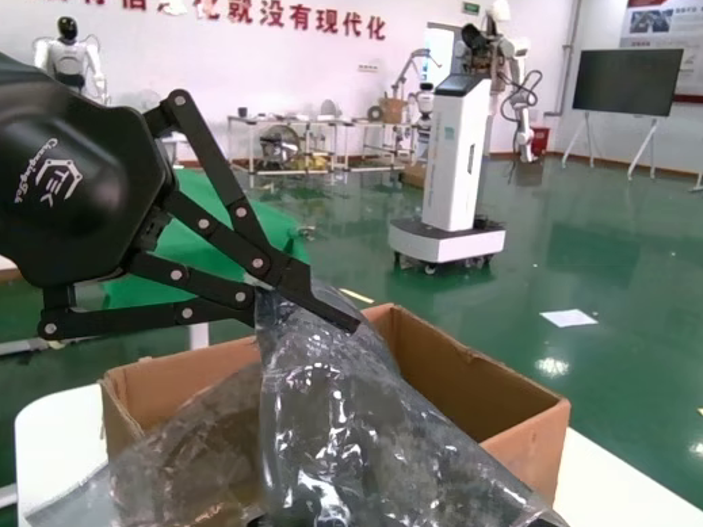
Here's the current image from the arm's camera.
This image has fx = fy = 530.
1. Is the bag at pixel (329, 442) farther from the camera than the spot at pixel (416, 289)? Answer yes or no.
No
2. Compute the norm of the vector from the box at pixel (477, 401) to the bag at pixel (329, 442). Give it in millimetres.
410 mm
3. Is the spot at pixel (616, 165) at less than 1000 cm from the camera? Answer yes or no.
Yes
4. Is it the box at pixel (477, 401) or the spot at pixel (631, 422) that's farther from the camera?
The spot at pixel (631, 422)
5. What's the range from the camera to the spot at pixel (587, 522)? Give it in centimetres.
53.3 cm
